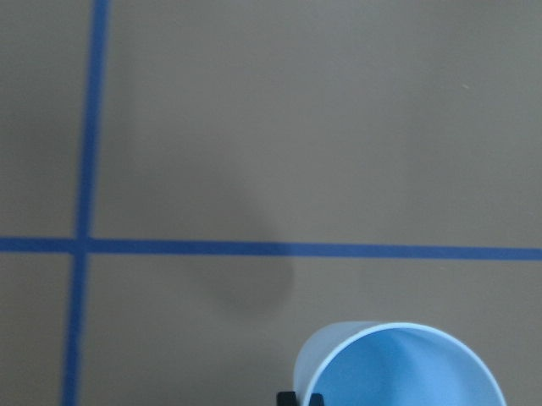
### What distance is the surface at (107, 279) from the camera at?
10.3 inches

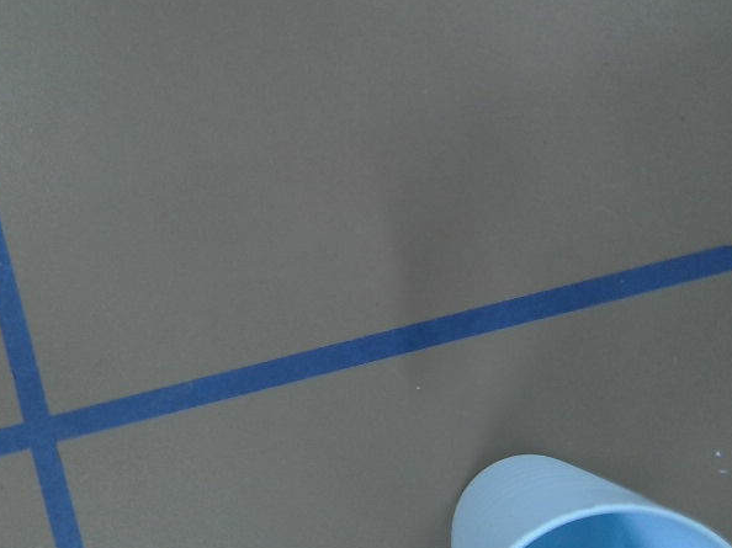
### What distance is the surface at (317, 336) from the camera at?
8.5 inches

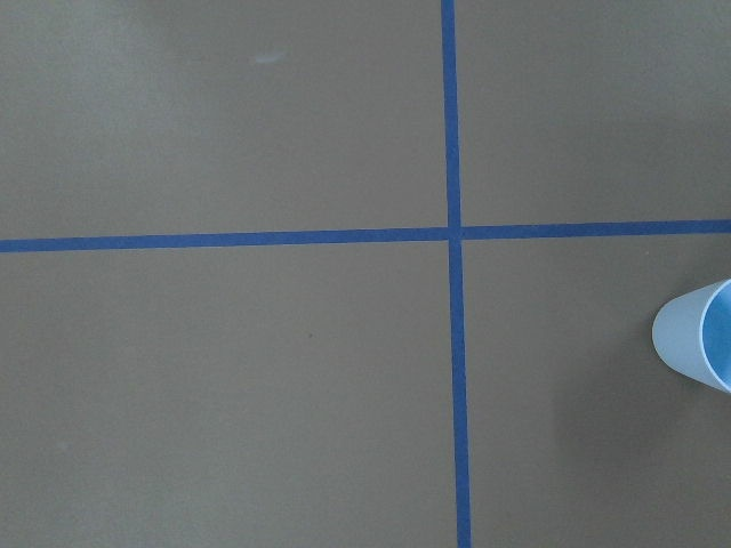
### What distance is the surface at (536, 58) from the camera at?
16.0 inches

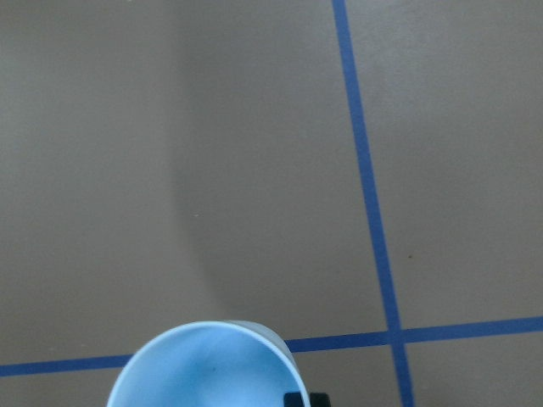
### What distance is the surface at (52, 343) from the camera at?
13.7 inches

